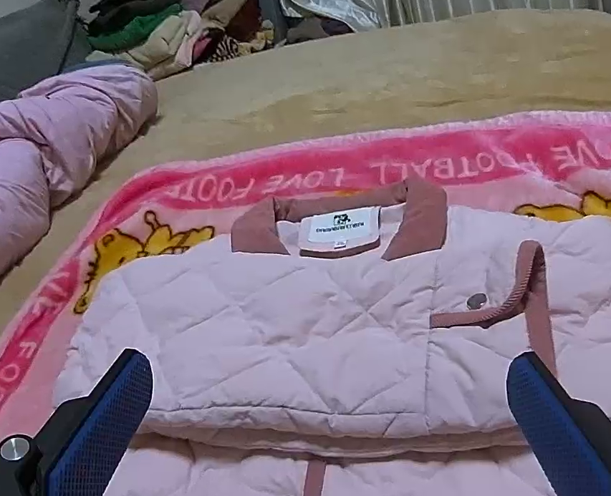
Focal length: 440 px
- Which is closest to the camera between point column 455, row 45 and point column 38, row 200?
[A] point column 455, row 45
[B] point column 38, row 200
- [B] point column 38, row 200
- For point column 162, row 332 and point column 485, row 460, whose distance to the camera is larger?
[A] point column 485, row 460
[B] point column 162, row 332
- [B] point column 162, row 332
- Does the gap between the lens and point column 3, row 255 exceed 42 in?
[A] No
[B] Yes
- [A] No
- What's the depth of point column 435, row 437 in this frame?
[A] 4.9 in
[B] 9.6 in
[C] 2.5 in
[D] 18.6 in
- [B] 9.6 in
- Estimate depth: point column 395, row 324.
[A] 11.7 in
[B] 6.3 in
- [A] 11.7 in
